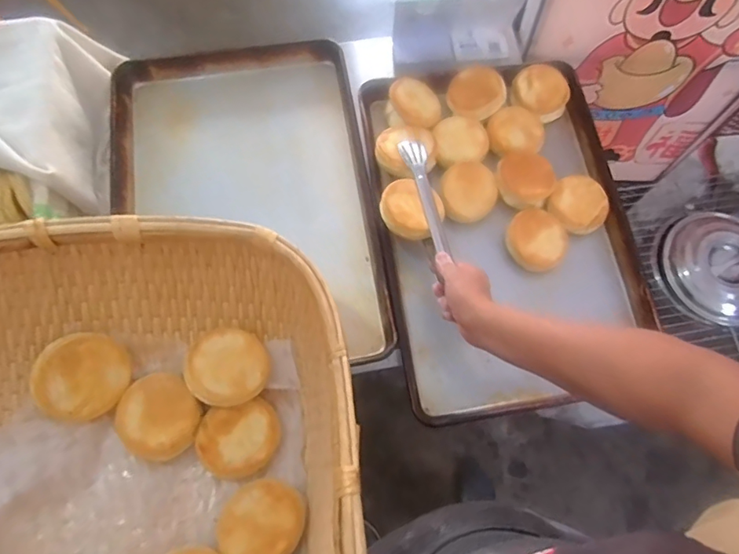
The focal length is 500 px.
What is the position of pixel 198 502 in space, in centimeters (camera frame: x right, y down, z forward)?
(-21.6, 28.9, 66.4)

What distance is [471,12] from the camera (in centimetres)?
91.6

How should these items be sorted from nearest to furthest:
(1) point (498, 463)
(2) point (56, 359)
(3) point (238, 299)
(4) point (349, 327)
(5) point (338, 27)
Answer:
(2) point (56, 359) < (3) point (238, 299) < (4) point (349, 327) < (1) point (498, 463) < (5) point (338, 27)

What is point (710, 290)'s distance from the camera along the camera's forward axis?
3.954 ft

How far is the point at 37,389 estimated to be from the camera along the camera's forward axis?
0.611 meters

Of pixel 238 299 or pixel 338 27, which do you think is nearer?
pixel 238 299

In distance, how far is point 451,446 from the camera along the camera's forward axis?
1.488m

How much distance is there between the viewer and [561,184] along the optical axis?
2.646ft

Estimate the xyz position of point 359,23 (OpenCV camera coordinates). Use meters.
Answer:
(-0.037, -1.045, 2.080)

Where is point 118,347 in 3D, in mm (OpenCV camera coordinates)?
(-313, 89, 663)

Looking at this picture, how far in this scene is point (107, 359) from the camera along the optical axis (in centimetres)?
64.8

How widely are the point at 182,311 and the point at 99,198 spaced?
0.314 meters

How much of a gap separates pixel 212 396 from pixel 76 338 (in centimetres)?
17.4

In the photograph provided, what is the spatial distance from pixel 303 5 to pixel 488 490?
1.941 metres

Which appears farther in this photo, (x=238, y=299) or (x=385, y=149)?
(x=385, y=149)

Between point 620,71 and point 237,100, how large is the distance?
75.2 centimetres

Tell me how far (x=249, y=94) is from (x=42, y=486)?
0.668m

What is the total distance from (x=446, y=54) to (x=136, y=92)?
57.3cm

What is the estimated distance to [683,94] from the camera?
3.430 ft

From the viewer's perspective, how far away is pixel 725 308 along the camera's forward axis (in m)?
1.220

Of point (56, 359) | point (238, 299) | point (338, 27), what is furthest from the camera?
point (338, 27)

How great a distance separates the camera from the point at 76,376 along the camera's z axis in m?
0.626

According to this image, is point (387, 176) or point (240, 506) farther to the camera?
point (387, 176)
